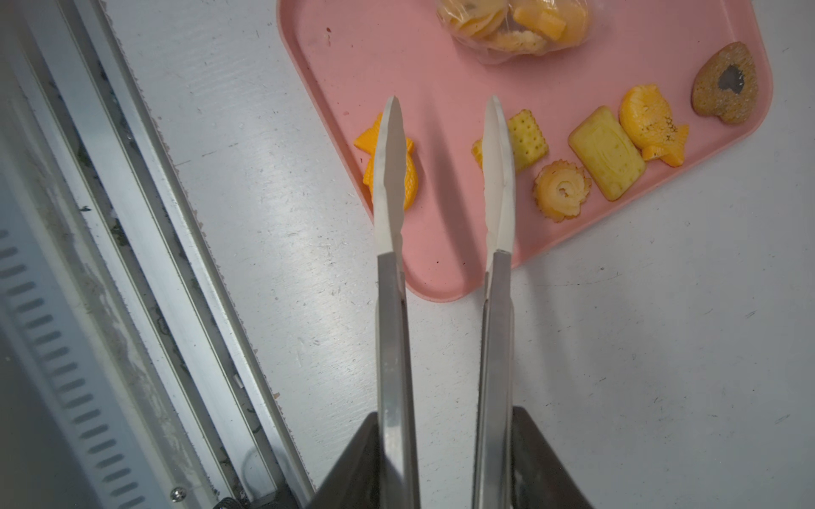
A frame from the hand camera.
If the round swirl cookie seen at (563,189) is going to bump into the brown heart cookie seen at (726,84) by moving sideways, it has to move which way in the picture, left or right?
Right.
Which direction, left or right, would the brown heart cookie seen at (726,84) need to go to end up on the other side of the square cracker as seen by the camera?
Left.
